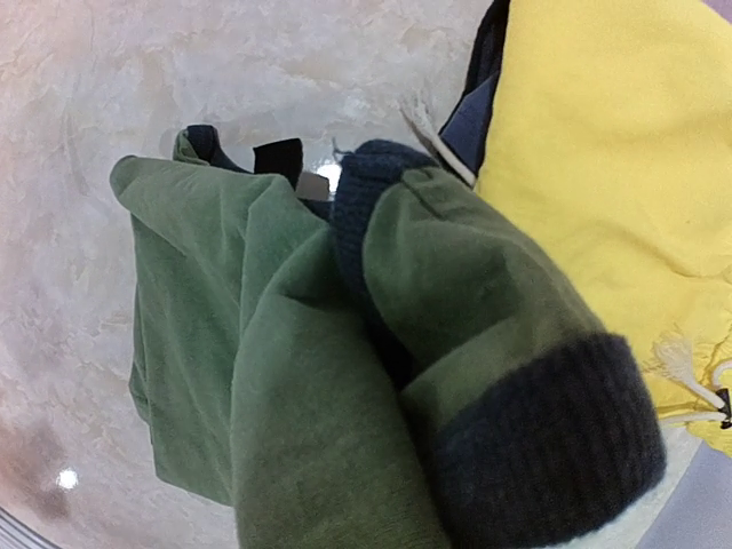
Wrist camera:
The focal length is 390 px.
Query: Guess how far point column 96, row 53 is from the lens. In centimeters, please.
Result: approximately 20.7 cm
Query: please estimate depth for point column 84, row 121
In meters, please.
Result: approximately 0.215 m
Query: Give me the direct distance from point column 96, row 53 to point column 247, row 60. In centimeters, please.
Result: approximately 12.7 cm
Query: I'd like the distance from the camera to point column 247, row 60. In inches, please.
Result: approximately 8.4 in
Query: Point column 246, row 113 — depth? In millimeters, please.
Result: approximately 219 mm
